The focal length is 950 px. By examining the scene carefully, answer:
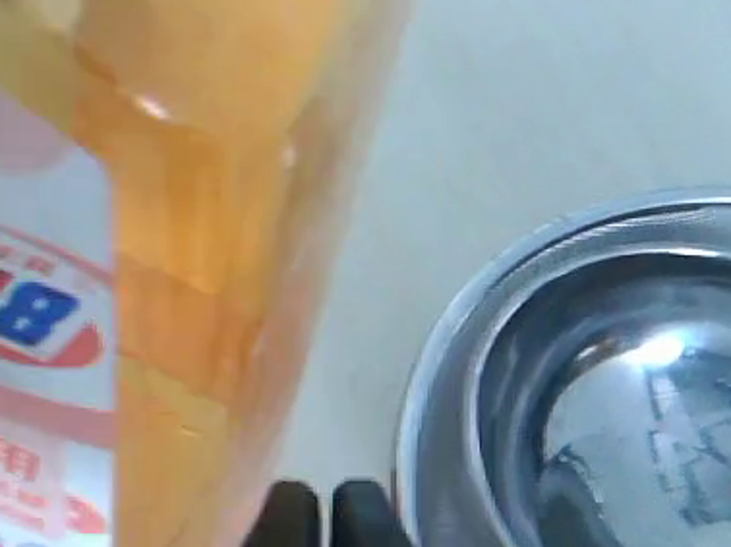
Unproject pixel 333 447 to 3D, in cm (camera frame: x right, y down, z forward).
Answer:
(-1.1, 5.8, 31.4)

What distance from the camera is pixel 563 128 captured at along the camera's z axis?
42.8 cm

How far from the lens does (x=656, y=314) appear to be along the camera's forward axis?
0.281 m

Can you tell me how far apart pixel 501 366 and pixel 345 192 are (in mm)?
139

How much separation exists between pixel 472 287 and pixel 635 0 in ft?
0.953

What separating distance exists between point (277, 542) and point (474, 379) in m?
0.165

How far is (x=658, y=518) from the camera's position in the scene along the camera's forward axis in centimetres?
26.8

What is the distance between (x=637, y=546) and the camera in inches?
10.45

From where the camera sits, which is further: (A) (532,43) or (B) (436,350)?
(A) (532,43)

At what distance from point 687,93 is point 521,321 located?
0.228 m

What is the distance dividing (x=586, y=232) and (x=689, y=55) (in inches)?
8.87

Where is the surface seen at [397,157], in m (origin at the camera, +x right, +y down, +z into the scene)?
(0.014, -0.049, 0.407)

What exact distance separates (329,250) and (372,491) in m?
0.258

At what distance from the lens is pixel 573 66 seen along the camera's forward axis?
458 mm

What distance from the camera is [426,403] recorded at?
0.821 feet

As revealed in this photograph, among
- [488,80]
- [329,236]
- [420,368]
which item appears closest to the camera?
[420,368]

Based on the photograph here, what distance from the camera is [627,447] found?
0.275 meters

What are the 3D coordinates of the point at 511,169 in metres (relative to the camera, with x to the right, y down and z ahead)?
(0.062, -0.044, 0.407)

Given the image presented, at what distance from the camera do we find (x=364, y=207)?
15.20 inches

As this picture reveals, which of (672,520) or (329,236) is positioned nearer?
(672,520)

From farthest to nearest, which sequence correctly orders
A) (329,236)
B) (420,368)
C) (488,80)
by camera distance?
(488,80) → (329,236) → (420,368)

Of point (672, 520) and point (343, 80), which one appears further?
point (343, 80)

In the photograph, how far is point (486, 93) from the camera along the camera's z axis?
0.441 m
